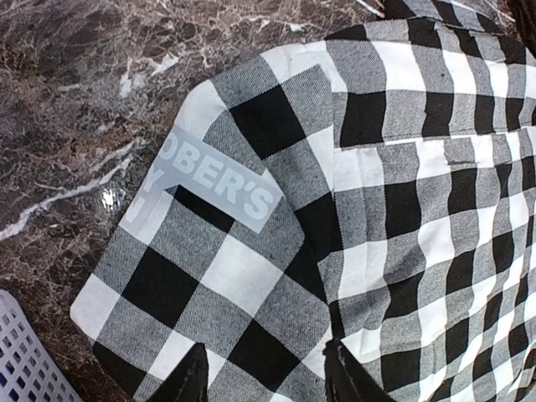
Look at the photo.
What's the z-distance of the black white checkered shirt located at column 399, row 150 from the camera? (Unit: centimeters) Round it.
Approx. 20 centimetres
